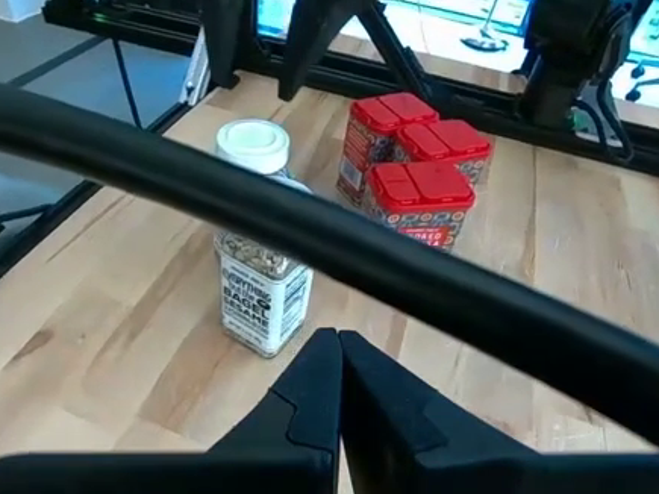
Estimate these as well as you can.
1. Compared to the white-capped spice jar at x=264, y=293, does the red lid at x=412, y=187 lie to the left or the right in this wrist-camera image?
Right
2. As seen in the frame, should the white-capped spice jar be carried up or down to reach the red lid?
Up
